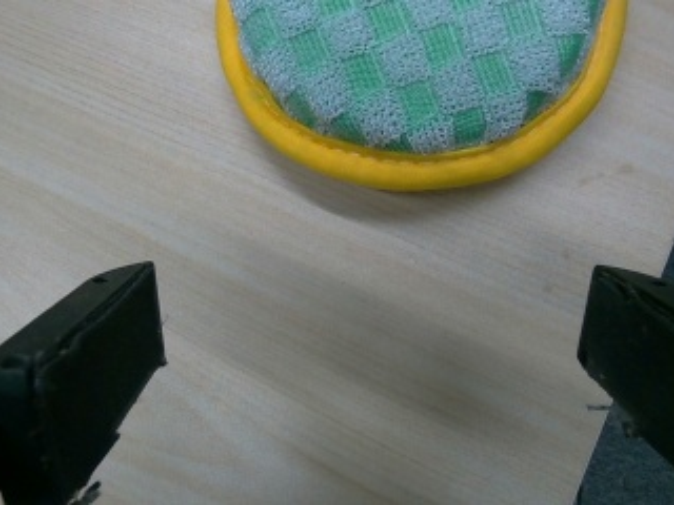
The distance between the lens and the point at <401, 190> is 5 inches.
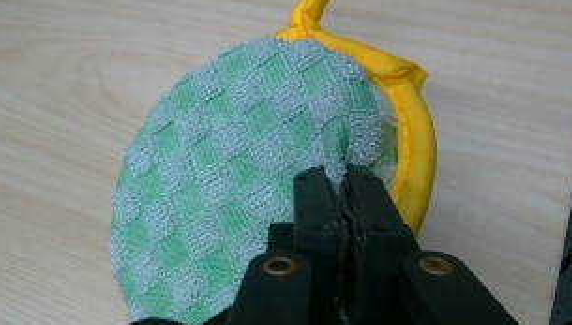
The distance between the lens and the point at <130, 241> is 5 inches.
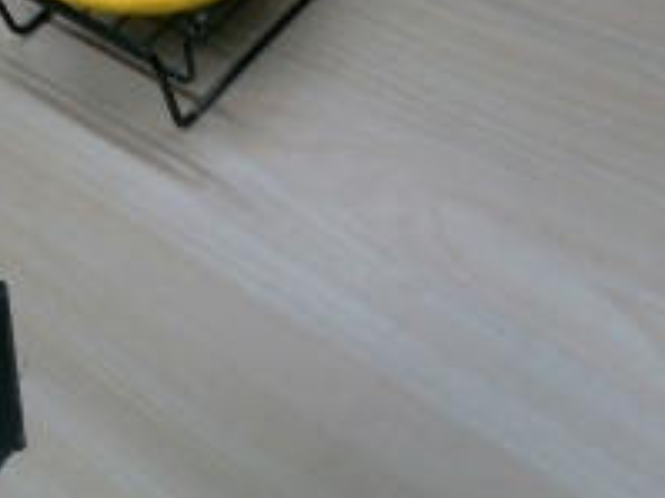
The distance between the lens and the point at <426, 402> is 10 inches.
